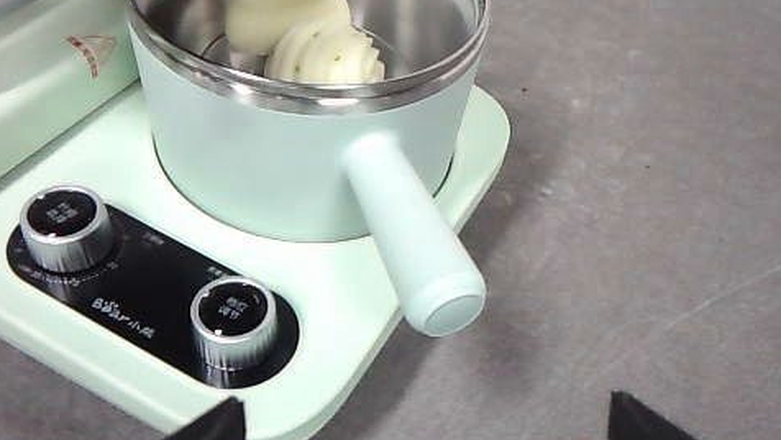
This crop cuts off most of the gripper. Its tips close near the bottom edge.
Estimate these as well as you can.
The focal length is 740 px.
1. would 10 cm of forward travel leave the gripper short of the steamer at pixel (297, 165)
Yes.
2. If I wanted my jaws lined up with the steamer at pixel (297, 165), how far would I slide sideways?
Left: 5.3 cm.
